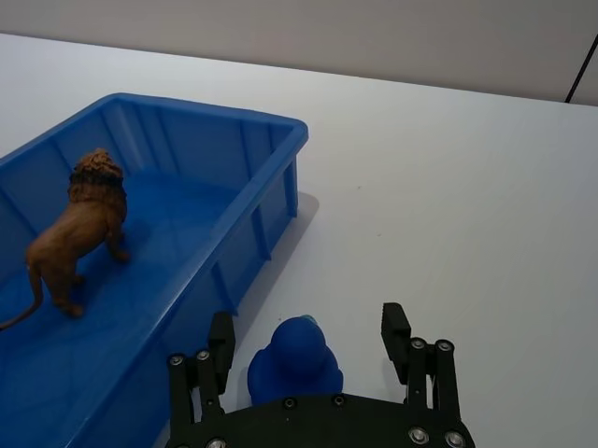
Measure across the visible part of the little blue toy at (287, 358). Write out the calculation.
Physical size ≈ 4.3 cm
Opposite edges: (248, 364), (331, 352)
Size in pixels = √((331 − 248)² + (364 − 352)²) = 84 px
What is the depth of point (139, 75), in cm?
50.0
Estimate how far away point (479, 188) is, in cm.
30.8
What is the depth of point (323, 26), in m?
0.444
